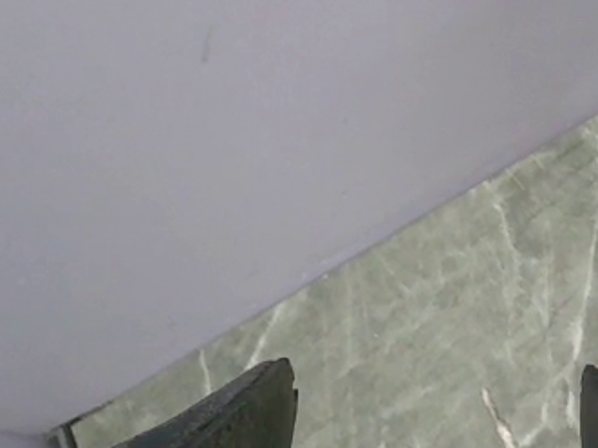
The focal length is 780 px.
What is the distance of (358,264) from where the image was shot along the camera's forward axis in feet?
1.690

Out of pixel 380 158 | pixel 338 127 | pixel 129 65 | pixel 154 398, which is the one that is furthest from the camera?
pixel 154 398

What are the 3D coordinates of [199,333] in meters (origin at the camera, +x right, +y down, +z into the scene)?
(-0.064, 0.074, 0.546)

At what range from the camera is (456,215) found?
0.492 m

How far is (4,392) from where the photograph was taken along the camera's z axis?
1.757 feet

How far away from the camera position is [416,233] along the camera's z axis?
501 mm

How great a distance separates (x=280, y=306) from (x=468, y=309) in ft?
0.431

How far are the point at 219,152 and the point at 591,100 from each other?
0.226 meters

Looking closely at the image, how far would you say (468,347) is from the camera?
464 mm

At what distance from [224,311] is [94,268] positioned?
0.111m

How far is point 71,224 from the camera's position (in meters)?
0.406

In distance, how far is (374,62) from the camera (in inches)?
14.73

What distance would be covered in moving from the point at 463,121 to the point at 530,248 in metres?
0.091

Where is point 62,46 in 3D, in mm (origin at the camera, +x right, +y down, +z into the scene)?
(-83, -64, 314)

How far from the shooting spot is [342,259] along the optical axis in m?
0.522

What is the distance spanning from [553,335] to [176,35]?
0.265 metres

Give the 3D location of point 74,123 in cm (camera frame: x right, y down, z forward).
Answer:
(-8.9, -4.0, 35.1)

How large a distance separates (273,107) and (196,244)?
0.112 m

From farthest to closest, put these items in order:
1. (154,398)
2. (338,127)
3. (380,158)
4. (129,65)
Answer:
(154,398) → (380,158) → (338,127) → (129,65)

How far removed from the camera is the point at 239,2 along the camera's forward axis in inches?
12.61

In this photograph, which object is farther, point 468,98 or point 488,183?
point 488,183

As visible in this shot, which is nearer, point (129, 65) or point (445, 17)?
point (129, 65)

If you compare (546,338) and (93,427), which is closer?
(546,338)
